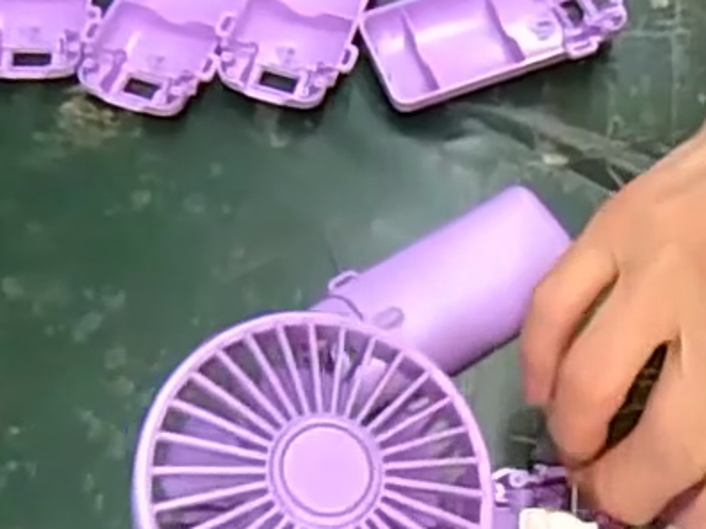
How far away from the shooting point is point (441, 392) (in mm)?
264

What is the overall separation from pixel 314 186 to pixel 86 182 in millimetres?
82

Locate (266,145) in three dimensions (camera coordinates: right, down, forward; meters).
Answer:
(-0.032, -0.044, 0.373)

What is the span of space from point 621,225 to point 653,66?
0.14 metres

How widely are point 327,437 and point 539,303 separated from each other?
0.07m

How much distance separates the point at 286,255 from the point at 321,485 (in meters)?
0.13

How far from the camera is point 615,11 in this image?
369 millimetres

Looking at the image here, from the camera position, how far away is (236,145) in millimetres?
373

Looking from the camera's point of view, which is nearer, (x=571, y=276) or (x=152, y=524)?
(x=152, y=524)

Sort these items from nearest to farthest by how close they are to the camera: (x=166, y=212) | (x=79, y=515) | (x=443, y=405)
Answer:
(x=443, y=405)
(x=79, y=515)
(x=166, y=212)

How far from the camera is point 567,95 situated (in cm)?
37.3

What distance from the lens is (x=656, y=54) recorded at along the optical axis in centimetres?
38.2

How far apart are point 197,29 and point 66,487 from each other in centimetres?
17.4

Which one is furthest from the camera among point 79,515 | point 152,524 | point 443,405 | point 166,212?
point 166,212

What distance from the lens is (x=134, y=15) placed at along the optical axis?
38.9 centimetres

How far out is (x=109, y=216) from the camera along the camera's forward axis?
0.36 metres

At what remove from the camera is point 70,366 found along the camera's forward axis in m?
0.34

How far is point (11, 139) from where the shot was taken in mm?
379

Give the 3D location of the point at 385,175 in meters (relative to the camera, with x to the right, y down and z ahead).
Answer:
(0.012, -0.032, 0.366)

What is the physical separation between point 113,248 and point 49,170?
0.141 ft

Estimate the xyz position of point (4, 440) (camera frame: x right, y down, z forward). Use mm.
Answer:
(-111, 56, 330)

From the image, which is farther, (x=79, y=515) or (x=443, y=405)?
(x=79, y=515)

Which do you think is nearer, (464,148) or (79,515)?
(79,515)
